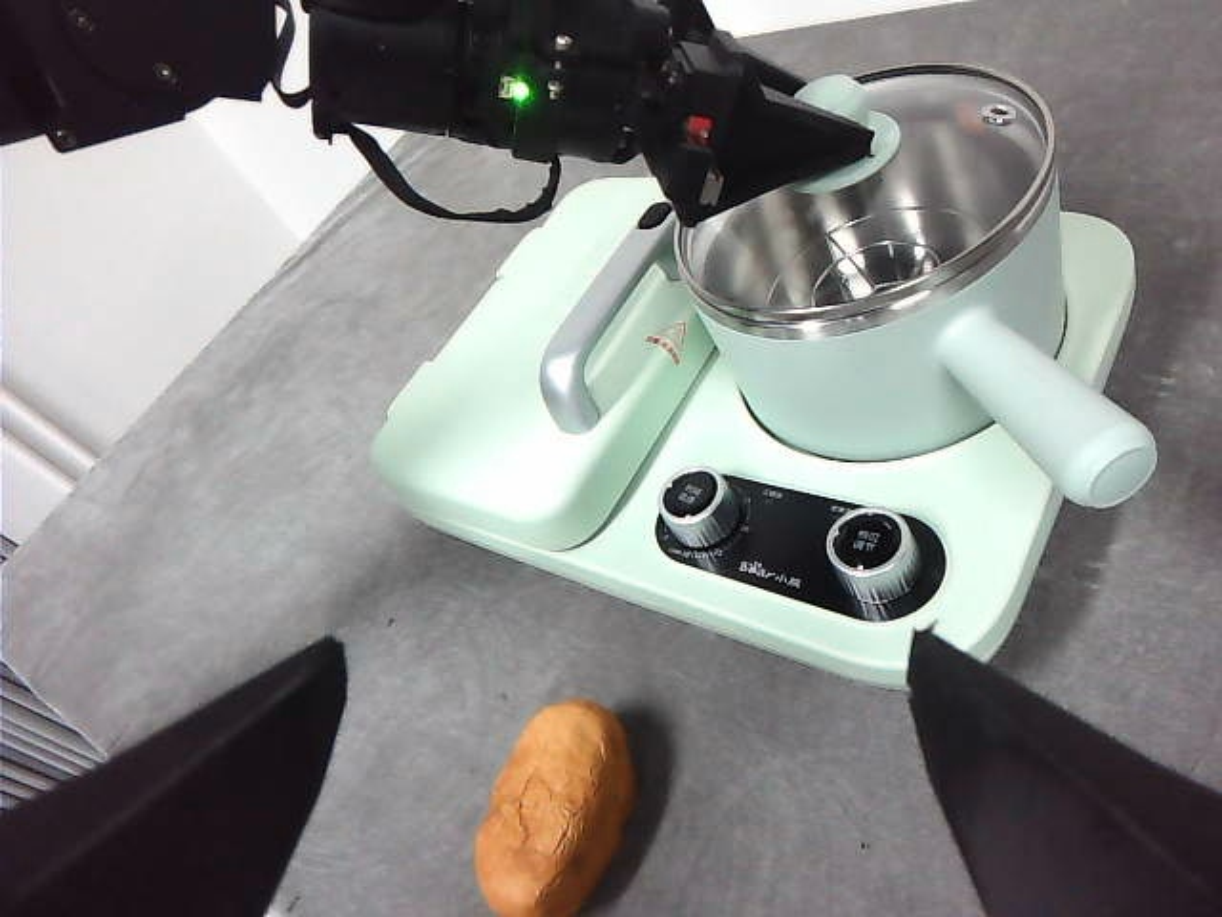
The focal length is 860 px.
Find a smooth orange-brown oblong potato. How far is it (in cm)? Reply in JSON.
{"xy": [566, 784], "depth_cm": 36.0}
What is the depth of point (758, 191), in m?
0.35
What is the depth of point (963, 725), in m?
0.10
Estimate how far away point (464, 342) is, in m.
0.52
